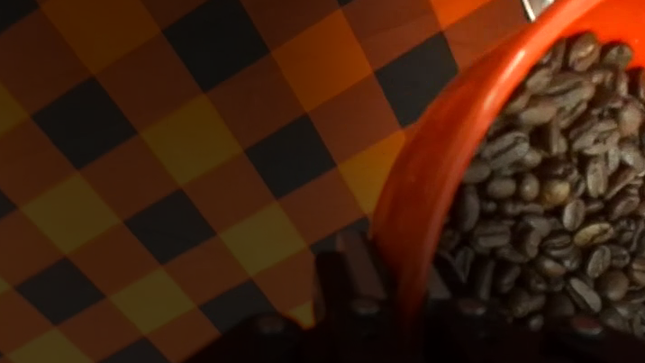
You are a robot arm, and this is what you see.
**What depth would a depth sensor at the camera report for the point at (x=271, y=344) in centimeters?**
11.4 cm

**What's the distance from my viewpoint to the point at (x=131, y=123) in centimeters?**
34.1 cm

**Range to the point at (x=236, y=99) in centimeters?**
34.7 cm

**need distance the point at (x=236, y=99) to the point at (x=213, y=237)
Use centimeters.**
9.1 cm

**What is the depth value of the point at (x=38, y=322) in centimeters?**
39.9 cm

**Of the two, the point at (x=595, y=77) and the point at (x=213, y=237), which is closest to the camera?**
the point at (x=595, y=77)

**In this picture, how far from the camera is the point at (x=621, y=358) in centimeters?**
11.8 cm

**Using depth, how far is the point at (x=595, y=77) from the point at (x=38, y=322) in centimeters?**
34.3 cm

